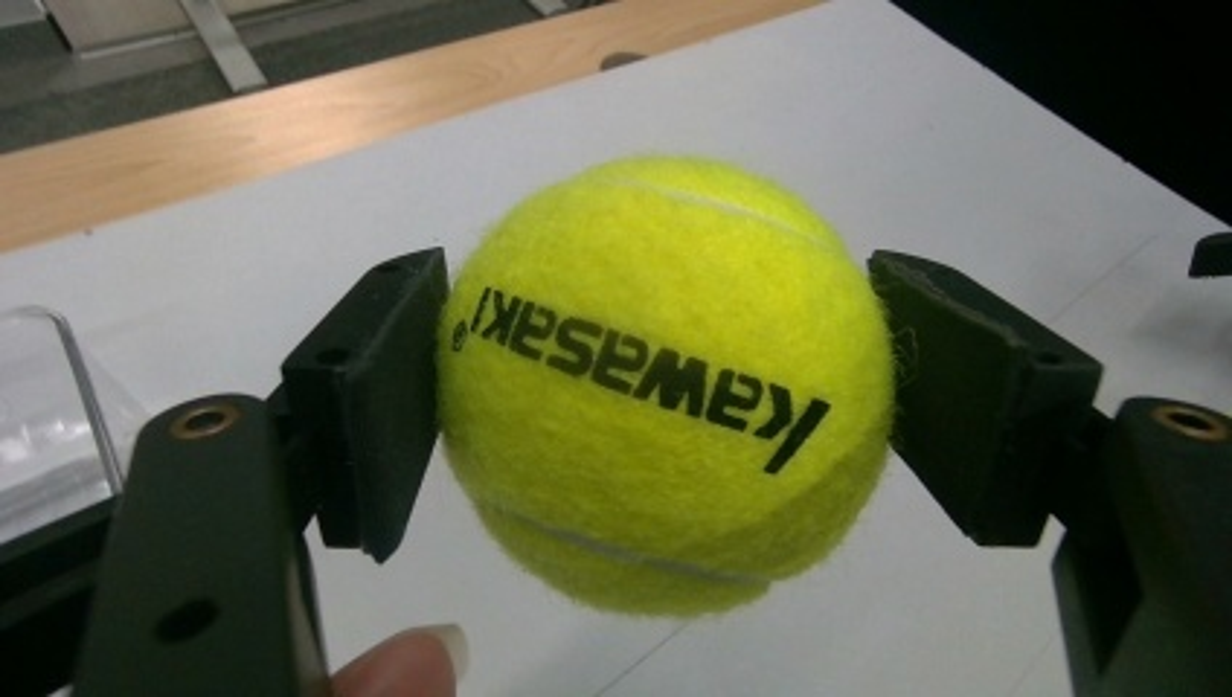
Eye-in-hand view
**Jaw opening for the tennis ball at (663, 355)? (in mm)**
66 mm

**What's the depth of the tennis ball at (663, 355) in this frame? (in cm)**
8 cm

